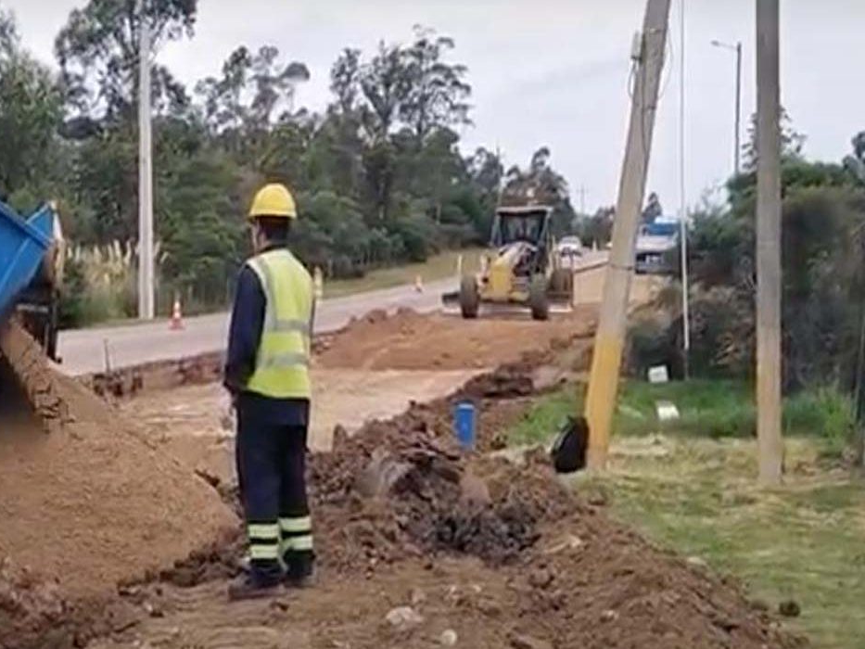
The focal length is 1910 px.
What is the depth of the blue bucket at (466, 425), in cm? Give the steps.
Endpoints: (464, 401), (464, 448)
Real size ~ 38.9 cm
Size in the image = 448 - 401 = 47 px
Depth = focal length * real size / size in the image = 1910 * 38.9 / 47 = 1580.8 cm
